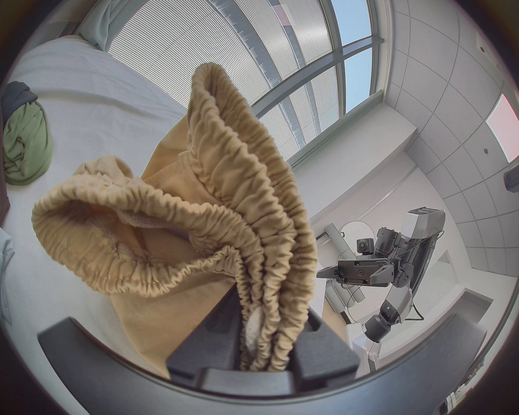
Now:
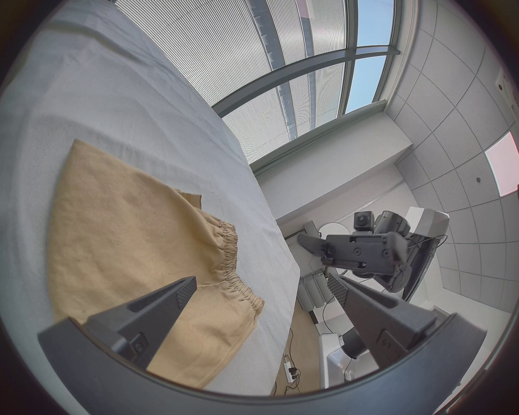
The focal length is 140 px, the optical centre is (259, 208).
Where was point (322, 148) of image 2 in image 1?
[331, 151]
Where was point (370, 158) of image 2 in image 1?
[379, 151]
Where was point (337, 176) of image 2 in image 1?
[350, 175]
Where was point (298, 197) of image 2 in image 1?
[316, 202]
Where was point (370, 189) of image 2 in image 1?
[386, 181]
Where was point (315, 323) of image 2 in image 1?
[348, 323]
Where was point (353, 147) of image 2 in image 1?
[361, 144]
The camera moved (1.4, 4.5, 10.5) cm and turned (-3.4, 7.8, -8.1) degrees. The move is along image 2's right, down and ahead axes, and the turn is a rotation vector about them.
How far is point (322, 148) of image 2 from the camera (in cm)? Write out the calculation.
Match in image 1: (331, 151)
Lens distortion: too large to triangulate
Estimated depth ≈ 187.0 cm
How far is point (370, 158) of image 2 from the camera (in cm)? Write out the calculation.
Match in image 1: (379, 151)
Lens distortion: too large to triangulate
Estimated depth ≈ 168.1 cm
